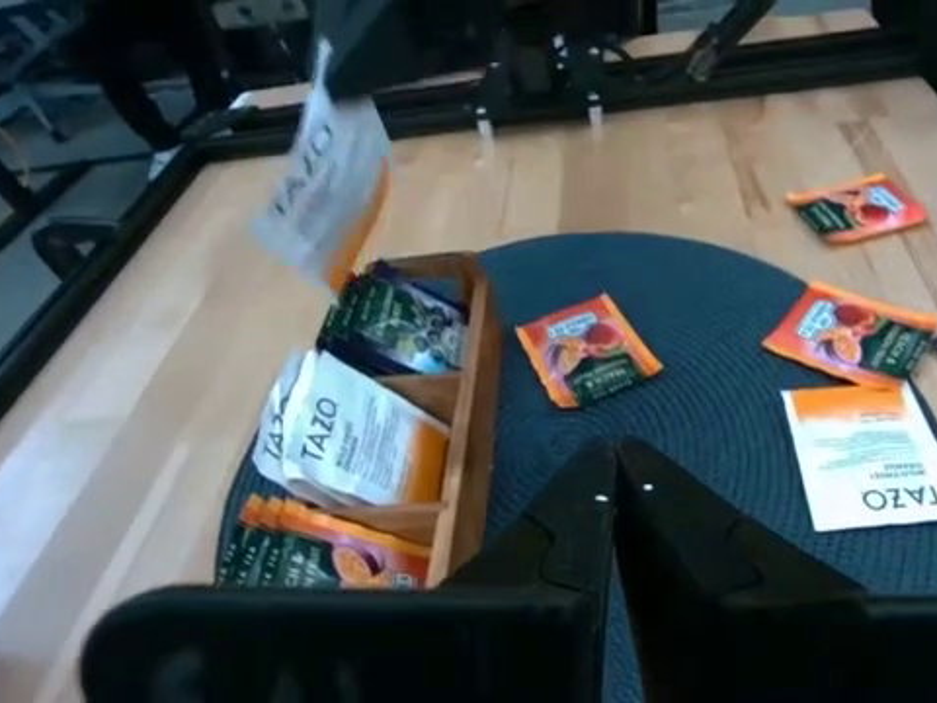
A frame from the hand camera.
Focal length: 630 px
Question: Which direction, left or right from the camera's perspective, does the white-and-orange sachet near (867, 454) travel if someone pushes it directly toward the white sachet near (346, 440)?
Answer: left

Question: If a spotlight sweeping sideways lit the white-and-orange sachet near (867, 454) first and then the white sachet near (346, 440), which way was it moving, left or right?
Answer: left

